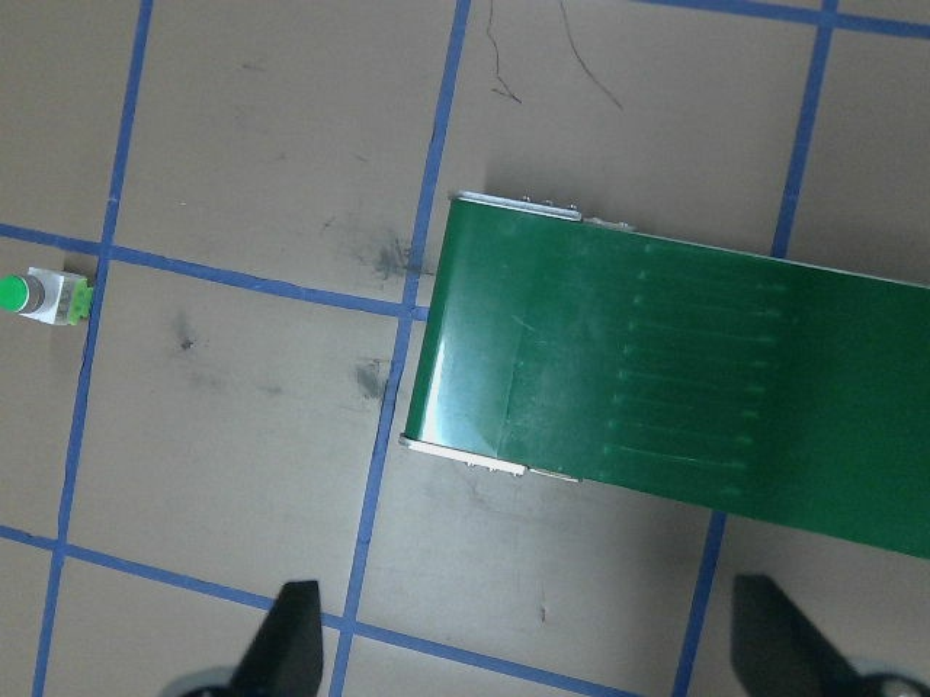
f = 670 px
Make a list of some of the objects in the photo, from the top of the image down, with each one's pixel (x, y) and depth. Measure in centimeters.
1. small bottle with green cap: [54, 298]; 48.0 cm
2. green conveyor belt: [762, 388]; 38.4 cm

